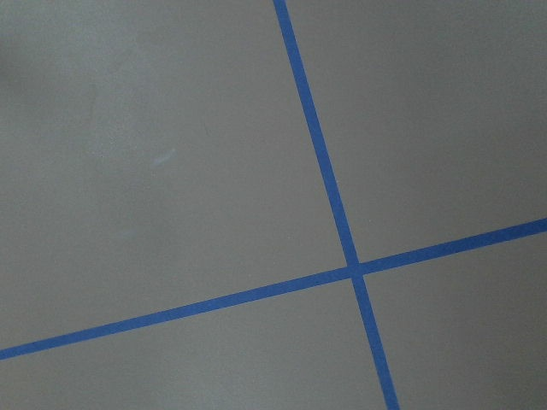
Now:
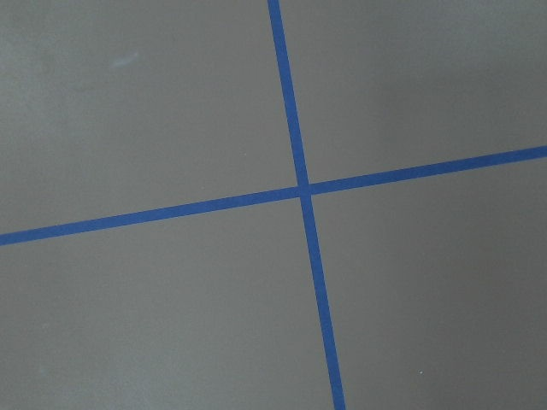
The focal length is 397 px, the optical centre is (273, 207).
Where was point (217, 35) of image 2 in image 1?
[248, 120]
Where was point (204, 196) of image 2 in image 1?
[253, 283]
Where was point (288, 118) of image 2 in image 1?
[329, 195]
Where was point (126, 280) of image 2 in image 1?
[187, 370]
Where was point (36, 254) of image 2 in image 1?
[105, 349]
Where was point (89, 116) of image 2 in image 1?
[138, 214]
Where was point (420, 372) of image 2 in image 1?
out of view
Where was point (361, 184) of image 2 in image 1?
[416, 259]
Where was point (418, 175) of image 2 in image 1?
[482, 244]
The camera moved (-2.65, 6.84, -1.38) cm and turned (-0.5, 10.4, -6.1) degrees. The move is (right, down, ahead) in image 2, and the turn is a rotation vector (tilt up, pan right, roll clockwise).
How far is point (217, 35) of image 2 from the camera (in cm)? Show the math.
Same point in image 1: (248, 120)
Lens distortion: small
Corrected for the turn = (248, 120) rotated by (0.5, -10.4, 6.1) degrees = (184, 108)
Parallax in y = 108 - 35 = 73 px
Pixels from centre = 108 - 207 = -99 px
Depth = (focal length · move down - pixels from centre · move ahead) / parallax = (397 · 6.84 - (-99) · (-1.38)) / 73 = (2715.48 - 136.62) / 73 = 2578.86 / 73 = 35.3 cm
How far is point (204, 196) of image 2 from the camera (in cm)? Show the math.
Same point in image 1: (253, 283)
Lens distortion: small
Corrected for the turn = (253, 283) rotated by (0.5, -10.4, 6.1) degrees = (171, 275)
Parallax in y = 275 - 196 = 79 px
Pixels from centre = 275 - 207 = 68 px
Depth = (focal length · move down - pixels from centre · move ahead) / parallax = (397 · 6.84 - 68 · (-1.38)) / 79 = (2715.48 - (-93.84)) / 79 = 2809.32 / 79 = 35.6 cm
